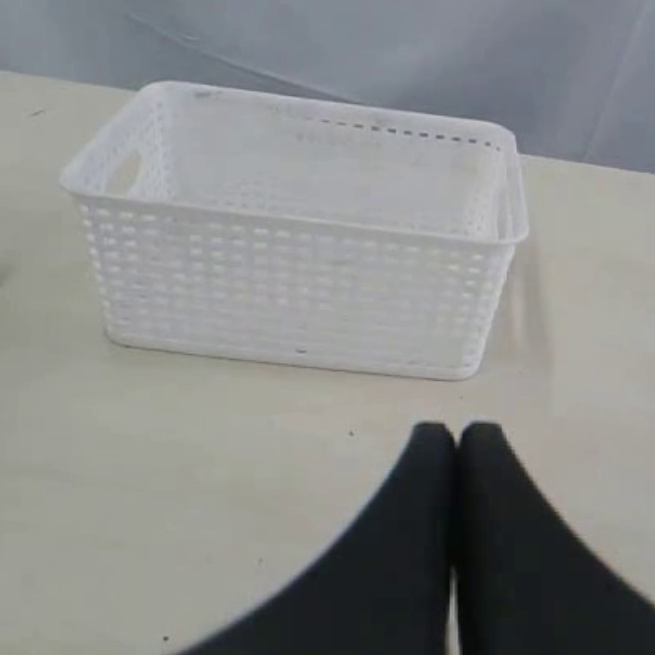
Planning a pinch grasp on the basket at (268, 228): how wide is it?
19.4 cm

